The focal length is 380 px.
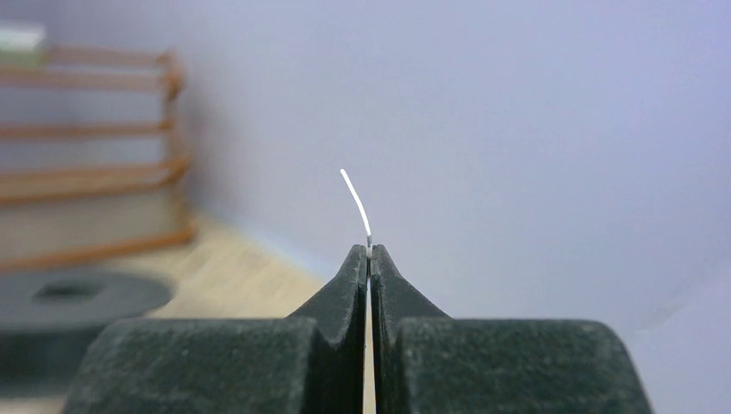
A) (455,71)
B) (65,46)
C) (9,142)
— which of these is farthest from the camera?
(65,46)

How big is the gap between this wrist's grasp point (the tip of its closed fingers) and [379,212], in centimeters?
52.4

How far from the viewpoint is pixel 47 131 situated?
618 mm

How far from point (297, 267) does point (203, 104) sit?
36.6cm

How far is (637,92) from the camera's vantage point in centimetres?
44.6

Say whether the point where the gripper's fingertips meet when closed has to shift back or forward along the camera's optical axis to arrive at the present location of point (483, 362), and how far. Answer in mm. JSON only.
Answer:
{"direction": "back", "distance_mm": 118}

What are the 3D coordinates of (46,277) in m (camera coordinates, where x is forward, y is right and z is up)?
(0.402, -0.355, -0.070)

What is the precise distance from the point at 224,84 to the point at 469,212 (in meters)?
0.48

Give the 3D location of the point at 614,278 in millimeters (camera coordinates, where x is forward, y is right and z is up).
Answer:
(564, 368, -99)

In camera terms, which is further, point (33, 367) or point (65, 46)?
point (65, 46)

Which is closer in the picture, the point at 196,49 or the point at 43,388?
the point at 43,388

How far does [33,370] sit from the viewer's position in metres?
0.32

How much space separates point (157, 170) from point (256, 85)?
0.22 m

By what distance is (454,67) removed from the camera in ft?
1.67

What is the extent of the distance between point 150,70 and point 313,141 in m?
0.31

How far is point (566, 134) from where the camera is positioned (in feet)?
1.63

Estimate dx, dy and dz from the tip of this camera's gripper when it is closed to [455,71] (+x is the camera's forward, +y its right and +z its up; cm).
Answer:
(36.3, 11.6, 21.0)

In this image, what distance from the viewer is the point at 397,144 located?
23.50 inches

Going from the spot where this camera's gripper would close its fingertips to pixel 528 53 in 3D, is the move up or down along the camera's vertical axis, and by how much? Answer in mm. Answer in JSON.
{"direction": "up", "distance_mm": 216}

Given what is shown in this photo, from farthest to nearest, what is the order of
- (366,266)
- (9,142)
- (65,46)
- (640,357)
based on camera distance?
(65,46)
(9,142)
(640,357)
(366,266)

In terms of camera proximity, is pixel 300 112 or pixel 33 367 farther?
pixel 300 112

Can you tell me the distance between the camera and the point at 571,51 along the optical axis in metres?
0.45

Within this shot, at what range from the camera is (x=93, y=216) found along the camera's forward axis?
27.65 inches

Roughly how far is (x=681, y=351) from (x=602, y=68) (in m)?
0.38

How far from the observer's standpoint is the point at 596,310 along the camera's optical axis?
60.1 cm

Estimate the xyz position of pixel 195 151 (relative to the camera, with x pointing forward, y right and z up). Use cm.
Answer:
(77.9, -37.1, 12.9)

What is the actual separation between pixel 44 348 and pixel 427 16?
1.793 feet
